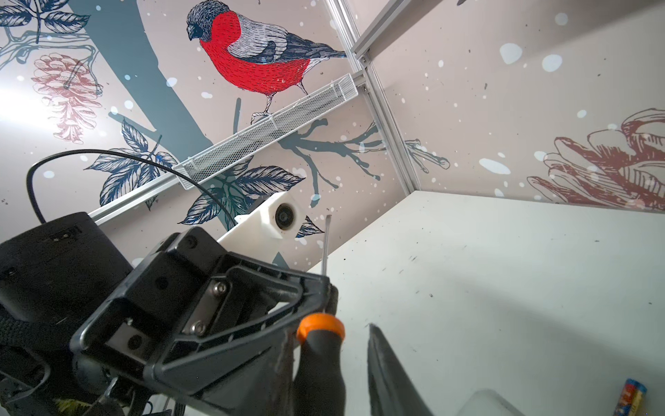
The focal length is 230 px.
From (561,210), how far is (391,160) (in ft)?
1.451

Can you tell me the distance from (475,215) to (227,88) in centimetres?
63.5

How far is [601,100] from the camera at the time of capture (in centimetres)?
31.9

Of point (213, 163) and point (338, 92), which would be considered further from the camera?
point (338, 92)

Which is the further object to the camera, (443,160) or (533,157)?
(443,160)

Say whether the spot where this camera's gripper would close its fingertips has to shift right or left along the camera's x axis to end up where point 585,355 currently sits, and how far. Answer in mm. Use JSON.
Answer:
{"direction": "right", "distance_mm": 236}

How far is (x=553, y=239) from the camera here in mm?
333

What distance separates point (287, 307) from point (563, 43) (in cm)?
47.9

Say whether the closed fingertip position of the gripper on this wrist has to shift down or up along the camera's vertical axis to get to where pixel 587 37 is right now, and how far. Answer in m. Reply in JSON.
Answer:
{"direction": "up", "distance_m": 0.254}

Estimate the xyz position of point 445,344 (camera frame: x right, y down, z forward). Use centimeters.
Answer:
(14.1, 16.1, 28.8)

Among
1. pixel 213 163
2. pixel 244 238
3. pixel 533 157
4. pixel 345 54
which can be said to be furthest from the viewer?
pixel 345 54

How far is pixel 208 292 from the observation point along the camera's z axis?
0.426 feet

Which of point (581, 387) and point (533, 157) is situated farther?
point (533, 157)

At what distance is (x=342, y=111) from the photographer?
0.686 m

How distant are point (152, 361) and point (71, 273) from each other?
0.310 feet

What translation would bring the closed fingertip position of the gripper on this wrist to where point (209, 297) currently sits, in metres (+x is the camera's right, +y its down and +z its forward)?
(-0.067, -0.002, 0.034)

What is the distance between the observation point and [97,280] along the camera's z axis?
0.155 meters

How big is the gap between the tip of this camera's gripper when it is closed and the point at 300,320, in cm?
1.5

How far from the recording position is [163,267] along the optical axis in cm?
12.7

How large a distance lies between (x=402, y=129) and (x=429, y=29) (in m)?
0.252

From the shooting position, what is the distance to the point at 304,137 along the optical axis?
0.661m

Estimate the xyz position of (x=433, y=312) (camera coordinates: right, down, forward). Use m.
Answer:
(0.146, 0.145, 0.333)

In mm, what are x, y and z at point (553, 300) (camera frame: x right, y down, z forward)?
(255, 104, 268)

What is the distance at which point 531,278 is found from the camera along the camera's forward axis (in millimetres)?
303

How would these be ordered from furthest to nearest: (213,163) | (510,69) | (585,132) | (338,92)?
1. (338,92)
2. (213,163)
3. (510,69)
4. (585,132)

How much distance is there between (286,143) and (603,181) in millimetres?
626

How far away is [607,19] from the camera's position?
11.13 inches
